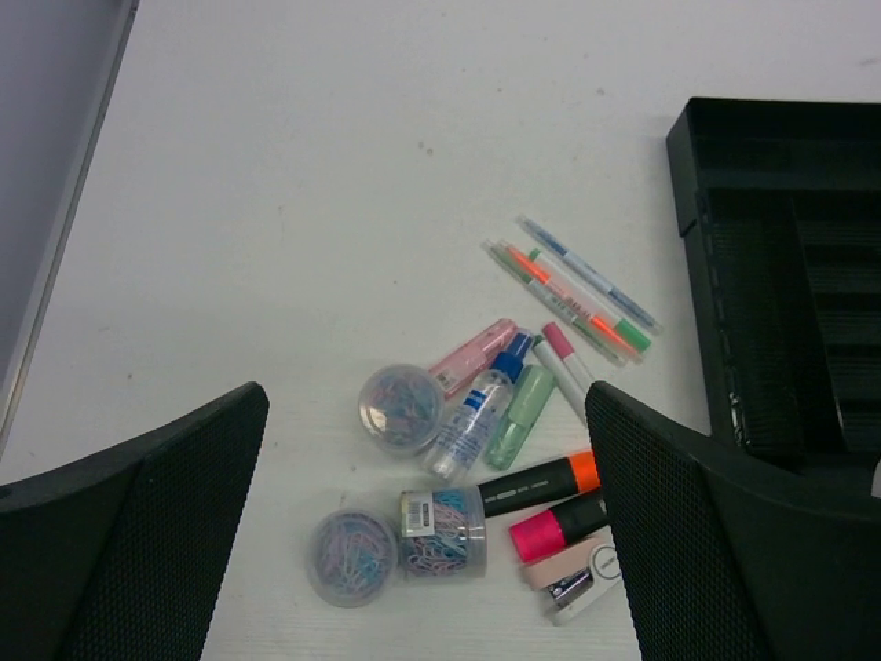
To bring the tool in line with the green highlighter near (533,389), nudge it right.
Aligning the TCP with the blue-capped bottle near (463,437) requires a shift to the right.
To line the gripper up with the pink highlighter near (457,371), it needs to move 1.6 cm to the right.
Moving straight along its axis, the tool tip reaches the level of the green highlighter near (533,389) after 16.3 cm.
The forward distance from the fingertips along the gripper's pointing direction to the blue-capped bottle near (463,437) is 12.0 cm.
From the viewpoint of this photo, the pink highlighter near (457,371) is 41.4 cm away.
